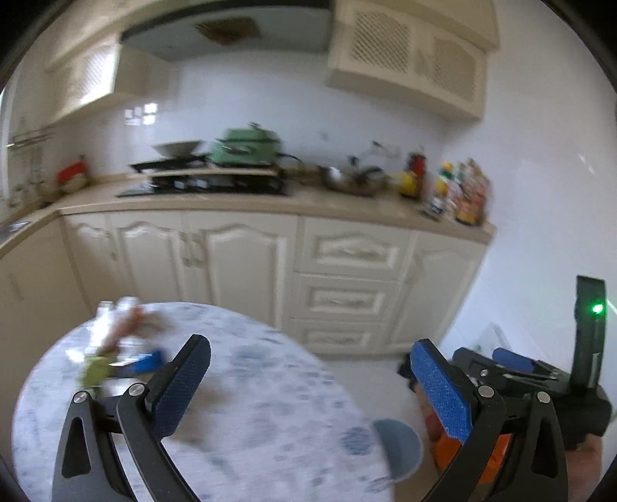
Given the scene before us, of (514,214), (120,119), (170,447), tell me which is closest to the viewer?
(170,447)

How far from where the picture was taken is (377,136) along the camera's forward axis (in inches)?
41.73

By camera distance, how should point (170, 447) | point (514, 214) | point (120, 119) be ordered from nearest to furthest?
1. point (170, 447)
2. point (514, 214)
3. point (120, 119)

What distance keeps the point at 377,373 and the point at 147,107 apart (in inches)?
75.66

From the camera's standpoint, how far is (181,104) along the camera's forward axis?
1020mm

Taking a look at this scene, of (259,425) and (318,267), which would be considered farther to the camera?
(318,267)

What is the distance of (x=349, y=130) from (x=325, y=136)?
0.125 metres

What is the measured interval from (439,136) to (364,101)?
16.95 inches

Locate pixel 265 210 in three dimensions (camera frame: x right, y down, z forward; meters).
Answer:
(-0.130, -0.149, 0.732)

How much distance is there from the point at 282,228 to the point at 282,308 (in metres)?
0.331

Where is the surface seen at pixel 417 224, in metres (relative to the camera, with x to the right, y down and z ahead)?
(0.346, -0.109, 0.710)

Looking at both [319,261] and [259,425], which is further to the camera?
[319,261]

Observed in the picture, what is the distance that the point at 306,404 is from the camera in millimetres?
257

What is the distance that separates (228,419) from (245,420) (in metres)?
0.020

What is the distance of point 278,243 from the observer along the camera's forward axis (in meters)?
0.783

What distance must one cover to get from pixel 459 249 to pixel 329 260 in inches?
18.42

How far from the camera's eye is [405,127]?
40.18 inches

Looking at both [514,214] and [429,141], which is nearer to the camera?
[514,214]

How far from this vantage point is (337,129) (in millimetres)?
1067

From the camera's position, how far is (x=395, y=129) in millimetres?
1032

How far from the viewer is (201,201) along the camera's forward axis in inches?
28.78

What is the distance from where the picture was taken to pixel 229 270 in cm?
85.7

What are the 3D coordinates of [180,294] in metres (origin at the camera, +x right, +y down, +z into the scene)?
(-0.555, 0.151, 0.947)
